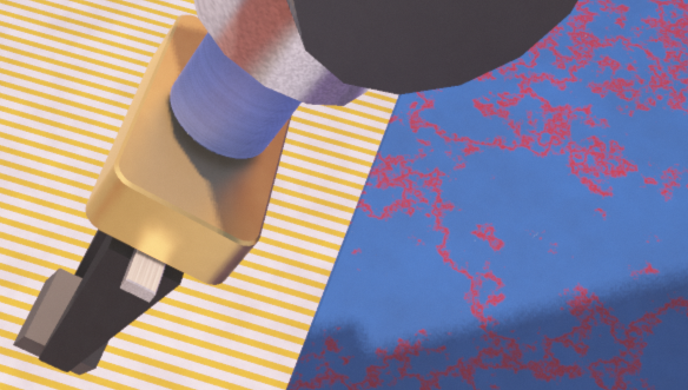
Please report the distance between the lens and the spot at x=392, y=66. (in millimetres) Tell me briefly. About 331mm.
The spot at x=653, y=97 is how far from the spot at x=475, y=276, in millimetres? Tell me briefly. Around 219mm.
What's the distance to the spot at x=475, y=276 from the camera position, in millimetres? Tell me briefly. Looks like 692mm.
Tell me the distance from the camera to the spot at x=225, y=125. (in millimetres) Tell me briefly. Estimated at 386mm.
Of the spot at x=84, y=369 and the spot at x=653, y=97, which lies nearer to the camera? Tell me briefly. Should be the spot at x=84, y=369.
